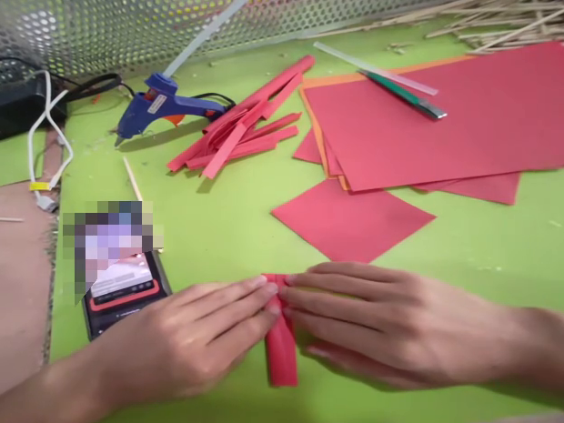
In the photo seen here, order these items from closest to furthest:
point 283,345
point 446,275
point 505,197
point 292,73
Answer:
1. point 283,345
2. point 446,275
3. point 505,197
4. point 292,73

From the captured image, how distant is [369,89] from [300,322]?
1.192 feet

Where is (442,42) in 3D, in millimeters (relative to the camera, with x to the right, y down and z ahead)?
(206, -298, 439)

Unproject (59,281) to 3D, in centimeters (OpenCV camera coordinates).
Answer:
(-21.9, 9.2, 24.7)

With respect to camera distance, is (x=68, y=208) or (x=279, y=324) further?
(x=68, y=208)

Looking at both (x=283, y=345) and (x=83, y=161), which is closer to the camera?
(x=283, y=345)

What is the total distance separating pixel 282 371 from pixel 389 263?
14.5 cm

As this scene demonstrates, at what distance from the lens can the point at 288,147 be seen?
340 mm

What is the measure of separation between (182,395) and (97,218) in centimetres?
22.3

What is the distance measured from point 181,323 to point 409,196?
256 mm

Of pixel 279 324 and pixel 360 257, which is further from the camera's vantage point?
pixel 360 257

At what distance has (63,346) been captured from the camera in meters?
0.213

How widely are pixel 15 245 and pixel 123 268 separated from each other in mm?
159

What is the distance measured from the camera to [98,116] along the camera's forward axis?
362 mm

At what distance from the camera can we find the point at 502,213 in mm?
305

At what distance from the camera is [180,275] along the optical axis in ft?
0.835

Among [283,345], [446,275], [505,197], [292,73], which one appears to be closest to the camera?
[283,345]

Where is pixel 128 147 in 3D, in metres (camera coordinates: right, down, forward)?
(-0.191, -0.107, 0.329)

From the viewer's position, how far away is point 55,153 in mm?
344

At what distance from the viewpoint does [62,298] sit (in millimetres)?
237

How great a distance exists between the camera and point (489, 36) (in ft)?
1.402

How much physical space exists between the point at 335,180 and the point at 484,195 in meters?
0.134

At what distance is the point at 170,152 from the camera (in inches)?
13.22
